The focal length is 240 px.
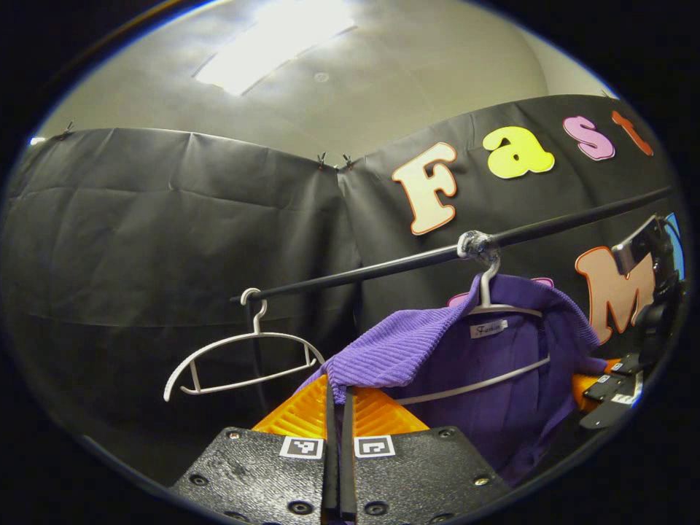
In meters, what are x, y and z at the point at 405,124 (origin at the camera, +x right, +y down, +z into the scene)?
(0.251, -0.683, 0.829)

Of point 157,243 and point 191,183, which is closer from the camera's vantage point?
point 157,243

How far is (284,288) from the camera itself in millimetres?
331

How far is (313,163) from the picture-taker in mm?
857

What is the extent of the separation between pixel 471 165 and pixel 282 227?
623mm

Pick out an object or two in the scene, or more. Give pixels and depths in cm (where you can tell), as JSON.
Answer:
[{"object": "ceiling light", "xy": [267, 44]}, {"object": "bare white hanger", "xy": [242, 357]}, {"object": "black rail", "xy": [384, 266], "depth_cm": 26.8}, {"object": "purple ribbed garment", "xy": [491, 413]}]

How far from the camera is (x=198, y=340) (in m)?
0.405

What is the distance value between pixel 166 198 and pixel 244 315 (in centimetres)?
40.2

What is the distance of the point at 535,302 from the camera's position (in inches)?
7.34

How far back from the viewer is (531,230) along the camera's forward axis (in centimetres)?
19.3

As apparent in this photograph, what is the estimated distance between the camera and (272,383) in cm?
48.3

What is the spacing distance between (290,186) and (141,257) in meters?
0.538

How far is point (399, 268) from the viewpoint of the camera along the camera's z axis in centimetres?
26.1

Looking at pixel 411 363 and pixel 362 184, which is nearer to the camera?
pixel 411 363

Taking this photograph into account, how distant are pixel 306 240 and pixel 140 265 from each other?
0.481 meters

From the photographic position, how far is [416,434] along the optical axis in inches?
2.40

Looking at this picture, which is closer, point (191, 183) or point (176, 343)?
point (176, 343)

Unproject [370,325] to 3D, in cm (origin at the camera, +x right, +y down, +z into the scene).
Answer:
(6.8, 23.8, 74.5)
